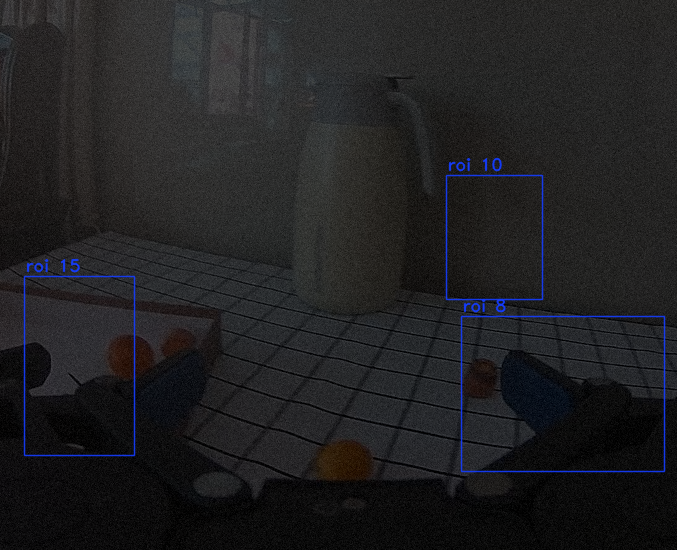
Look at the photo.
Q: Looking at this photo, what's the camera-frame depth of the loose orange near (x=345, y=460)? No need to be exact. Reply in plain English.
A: 276 mm or so.
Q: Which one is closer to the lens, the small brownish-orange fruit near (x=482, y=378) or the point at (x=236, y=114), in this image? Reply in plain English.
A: That's the small brownish-orange fruit near (x=482, y=378).
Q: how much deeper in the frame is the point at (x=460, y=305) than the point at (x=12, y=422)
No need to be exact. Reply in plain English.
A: Roughly 492 mm.
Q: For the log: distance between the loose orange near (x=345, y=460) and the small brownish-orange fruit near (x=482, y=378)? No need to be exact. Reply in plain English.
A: I get 158 mm.
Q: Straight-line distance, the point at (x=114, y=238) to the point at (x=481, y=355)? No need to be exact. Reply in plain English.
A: Around 634 mm, point to point.
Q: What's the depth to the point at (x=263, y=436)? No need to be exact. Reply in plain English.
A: 333 mm, roughly.
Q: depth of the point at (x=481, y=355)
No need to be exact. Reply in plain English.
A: The depth is 454 mm.
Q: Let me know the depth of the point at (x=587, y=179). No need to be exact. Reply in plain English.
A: Roughly 511 mm from the viewpoint.
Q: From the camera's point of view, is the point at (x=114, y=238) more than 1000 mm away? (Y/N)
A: N
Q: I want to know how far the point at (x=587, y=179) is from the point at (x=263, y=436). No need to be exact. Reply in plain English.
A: Roughly 476 mm in a straight line.
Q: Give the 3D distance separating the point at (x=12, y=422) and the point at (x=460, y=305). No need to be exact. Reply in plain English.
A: Roughly 537 mm in a straight line.
